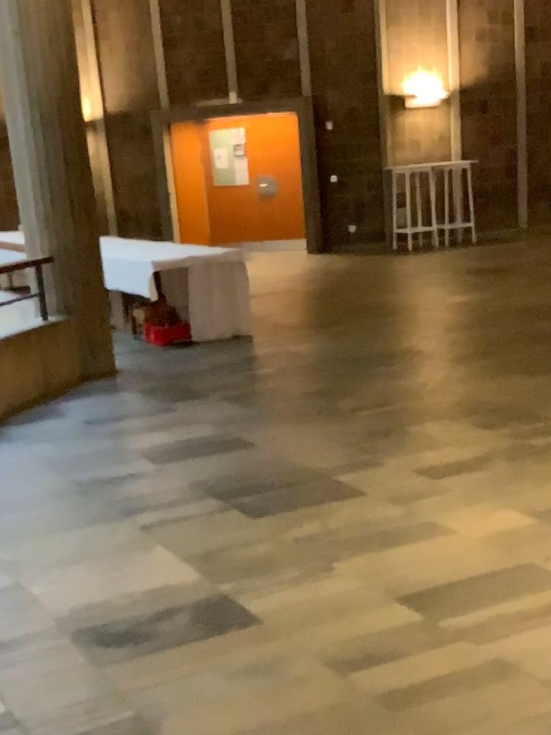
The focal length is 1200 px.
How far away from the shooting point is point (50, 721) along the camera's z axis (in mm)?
3407

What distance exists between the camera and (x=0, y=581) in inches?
183

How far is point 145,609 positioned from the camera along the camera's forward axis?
4214 mm

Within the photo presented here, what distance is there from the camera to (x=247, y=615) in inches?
161

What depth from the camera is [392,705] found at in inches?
131

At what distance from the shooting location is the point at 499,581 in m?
4.21

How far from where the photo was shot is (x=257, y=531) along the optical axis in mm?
4961
